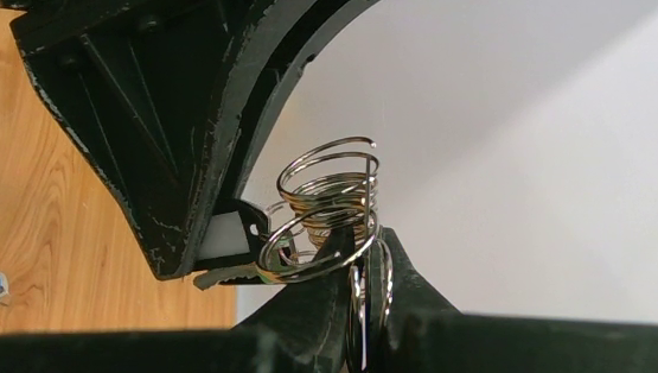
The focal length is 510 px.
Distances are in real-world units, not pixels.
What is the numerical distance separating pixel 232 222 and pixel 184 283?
20.29 inches

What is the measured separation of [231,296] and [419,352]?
2.468 ft

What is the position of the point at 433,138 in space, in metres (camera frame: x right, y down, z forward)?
(0.159, -0.073, 0.764)

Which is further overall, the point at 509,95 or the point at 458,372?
the point at 509,95

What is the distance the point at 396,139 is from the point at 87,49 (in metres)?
0.672

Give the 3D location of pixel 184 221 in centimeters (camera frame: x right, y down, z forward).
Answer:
(-4.3, 1.1, 15.6)

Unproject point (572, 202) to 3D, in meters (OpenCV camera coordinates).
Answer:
(0.329, 0.022, 0.667)

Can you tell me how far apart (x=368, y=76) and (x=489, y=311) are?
416mm

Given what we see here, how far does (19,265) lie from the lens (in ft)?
1.474

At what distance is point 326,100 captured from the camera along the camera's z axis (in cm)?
85.3

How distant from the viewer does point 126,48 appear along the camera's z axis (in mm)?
143

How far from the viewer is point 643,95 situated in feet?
2.215

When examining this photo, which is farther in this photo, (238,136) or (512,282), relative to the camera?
(512,282)

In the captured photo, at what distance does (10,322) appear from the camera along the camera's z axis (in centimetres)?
43.3

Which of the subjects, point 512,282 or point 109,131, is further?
point 512,282

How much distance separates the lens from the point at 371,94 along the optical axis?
825 millimetres

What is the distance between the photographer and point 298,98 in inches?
34.47

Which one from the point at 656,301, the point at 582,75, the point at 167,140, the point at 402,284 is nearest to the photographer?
the point at 402,284

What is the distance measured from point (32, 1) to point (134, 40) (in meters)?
0.026

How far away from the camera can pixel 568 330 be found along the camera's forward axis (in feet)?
0.110

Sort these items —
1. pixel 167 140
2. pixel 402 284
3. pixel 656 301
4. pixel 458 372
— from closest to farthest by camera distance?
1. pixel 458 372
2. pixel 402 284
3. pixel 167 140
4. pixel 656 301

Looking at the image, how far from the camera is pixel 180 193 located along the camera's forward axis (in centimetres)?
15.3

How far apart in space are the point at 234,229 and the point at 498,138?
2.058 feet
